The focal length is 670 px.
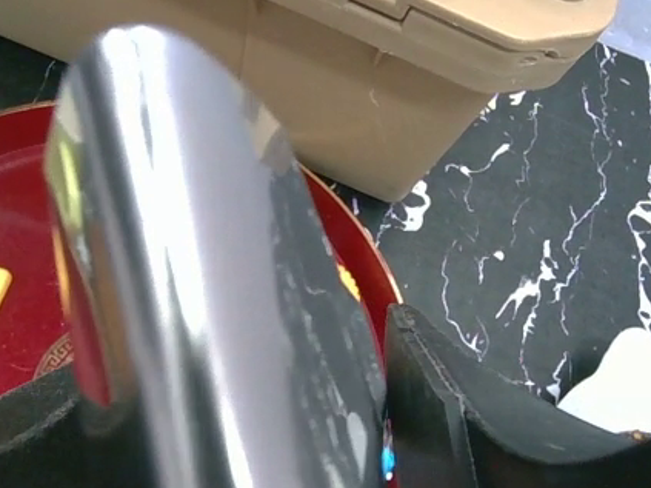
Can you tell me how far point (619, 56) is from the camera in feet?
1.589

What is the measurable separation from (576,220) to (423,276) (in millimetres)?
113

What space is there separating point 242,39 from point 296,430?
0.239m

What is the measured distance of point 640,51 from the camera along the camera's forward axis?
489 millimetres

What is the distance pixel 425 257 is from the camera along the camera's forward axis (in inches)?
15.26

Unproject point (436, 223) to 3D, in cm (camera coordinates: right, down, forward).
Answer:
(6.6, -1.2, 39.8)

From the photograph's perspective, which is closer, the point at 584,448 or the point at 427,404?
the point at 584,448

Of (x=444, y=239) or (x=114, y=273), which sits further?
(x=444, y=239)

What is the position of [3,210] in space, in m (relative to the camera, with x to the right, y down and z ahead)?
(-0.167, -0.018, 0.341)

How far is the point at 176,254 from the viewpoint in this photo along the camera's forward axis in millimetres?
87

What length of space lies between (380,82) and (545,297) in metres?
0.181

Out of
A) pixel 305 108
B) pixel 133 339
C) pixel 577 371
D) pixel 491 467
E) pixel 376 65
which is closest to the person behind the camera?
pixel 491 467

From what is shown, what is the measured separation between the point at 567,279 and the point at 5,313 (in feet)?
1.024

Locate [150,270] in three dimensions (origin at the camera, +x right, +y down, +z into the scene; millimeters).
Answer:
(-23, 3, 86)

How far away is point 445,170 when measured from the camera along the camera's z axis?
1.357ft

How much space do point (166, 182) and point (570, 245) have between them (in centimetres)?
36.7

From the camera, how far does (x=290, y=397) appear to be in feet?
0.301

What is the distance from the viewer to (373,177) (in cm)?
36.4

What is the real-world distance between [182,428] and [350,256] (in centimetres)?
28.0

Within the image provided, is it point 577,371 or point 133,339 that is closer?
point 133,339

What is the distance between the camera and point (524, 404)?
0.089 m

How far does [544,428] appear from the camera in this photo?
78 millimetres

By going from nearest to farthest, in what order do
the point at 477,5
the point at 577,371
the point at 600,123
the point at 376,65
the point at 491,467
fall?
the point at 491,467, the point at 477,5, the point at 376,65, the point at 577,371, the point at 600,123
